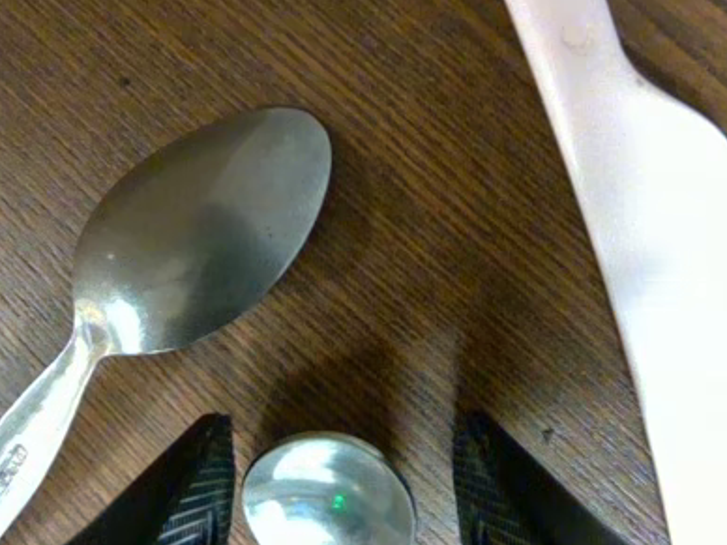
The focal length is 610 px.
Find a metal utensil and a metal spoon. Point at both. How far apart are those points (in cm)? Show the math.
Metal utensil: at (328, 500), depth ≈ 9.4 cm
Metal spoon: at (199, 227), depth ≈ 8.7 cm
Difference in the image plane ≈ 4.6 cm
Depth difference = 9.4 - 8.7 = 0.7 cm
Total distance = sqrt(difference in the image plane^2 + depth difference^2) = sqrt(4.6^2 + 0.7^2) = 4.7 cm
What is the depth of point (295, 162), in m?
0.092
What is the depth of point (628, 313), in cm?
9.1
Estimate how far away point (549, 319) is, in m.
0.094
